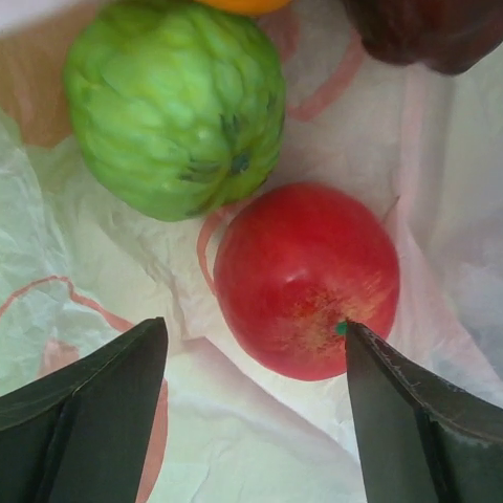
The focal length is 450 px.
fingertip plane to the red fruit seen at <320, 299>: 1.1 centimetres
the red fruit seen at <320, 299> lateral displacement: Right by 2.2 centimetres
